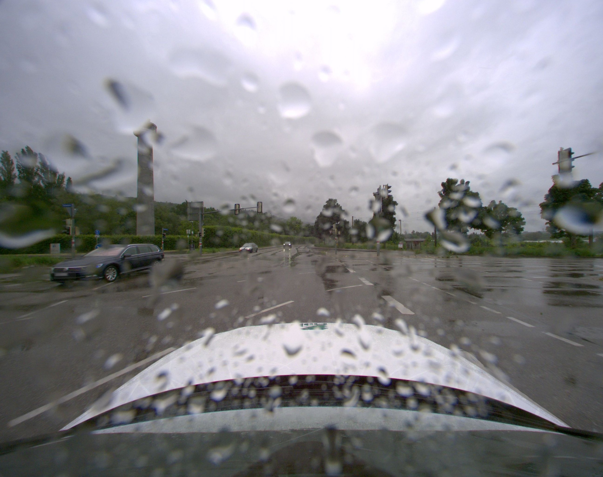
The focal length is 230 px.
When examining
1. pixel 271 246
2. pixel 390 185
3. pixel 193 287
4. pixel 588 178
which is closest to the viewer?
pixel 193 287

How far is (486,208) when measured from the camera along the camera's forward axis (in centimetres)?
2812

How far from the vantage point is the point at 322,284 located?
788cm

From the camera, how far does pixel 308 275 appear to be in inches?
384

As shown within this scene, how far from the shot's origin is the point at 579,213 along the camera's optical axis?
24175 mm

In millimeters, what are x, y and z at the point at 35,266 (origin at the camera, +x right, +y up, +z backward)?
(-18621, -2005, -15529)

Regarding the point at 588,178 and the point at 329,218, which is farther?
the point at 329,218

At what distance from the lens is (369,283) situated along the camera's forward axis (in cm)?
781

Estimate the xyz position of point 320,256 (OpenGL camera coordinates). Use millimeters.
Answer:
(1340, -1758, -20468)

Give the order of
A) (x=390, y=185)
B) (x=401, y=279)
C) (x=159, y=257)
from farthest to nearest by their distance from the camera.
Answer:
(x=390, y=185), (x=159, y=257), (x=401, y=279)

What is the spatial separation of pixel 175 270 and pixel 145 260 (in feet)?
5.13

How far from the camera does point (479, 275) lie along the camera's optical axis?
923 centimetres

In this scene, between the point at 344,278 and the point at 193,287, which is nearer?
the point at 193,287

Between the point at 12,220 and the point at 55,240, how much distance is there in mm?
59787

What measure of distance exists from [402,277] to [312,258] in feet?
34.7

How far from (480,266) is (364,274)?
781cm

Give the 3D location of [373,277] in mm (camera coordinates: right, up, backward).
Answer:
(2767, -1624, -9182)

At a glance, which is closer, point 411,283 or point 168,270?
point 411,283

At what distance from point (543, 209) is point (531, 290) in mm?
30746

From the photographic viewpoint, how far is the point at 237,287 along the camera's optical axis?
294 inches

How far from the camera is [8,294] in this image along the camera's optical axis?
6971mm

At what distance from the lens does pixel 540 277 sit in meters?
8.72

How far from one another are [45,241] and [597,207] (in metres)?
66.4
